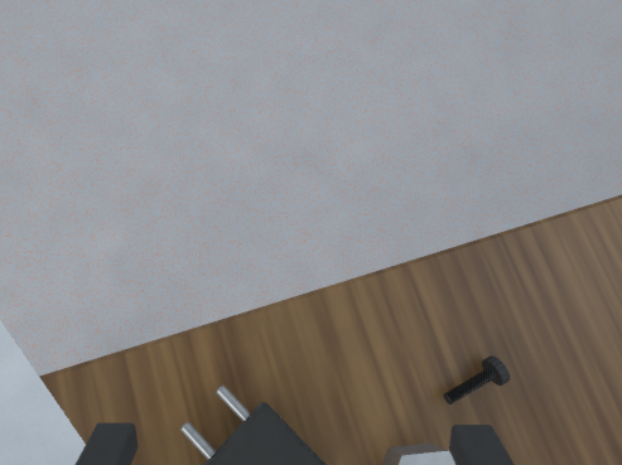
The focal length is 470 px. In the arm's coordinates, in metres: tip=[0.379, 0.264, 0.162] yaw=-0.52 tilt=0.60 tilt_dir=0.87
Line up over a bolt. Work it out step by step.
Bolt: pixel (480, 379)
Going straight down, the gripper lands at: (265, 401)
Gap right in the picture ≈ 0.090 m
Gap up in the picture ≈ 0.009 m
Picture right, in the arm's axes = (cos(yaw), sin(yaw)) = (cos(-0.52), sin(-0.52)) = (0.868, -0.497)
Picture up, in the arm's axes = (-sin(yaw), cos(yaw)) = (0.497, 0.868)
Move = gap right * picture right + gap up * picture up = 0.090 * (0.868, -0.497) + 0.009 * (0.497, 0.868) = (0.083, -0.037) m
Target = tip + move = (0.379, 0.264) + (0.083, -0.037) = (0.462, 0.227) m
Length of the move = sqrt(0.083^2 + (-0.037)^2) = 0.091 m
Lined up before moving (within 0.02 m)? 0.091 >= 0.02, so no
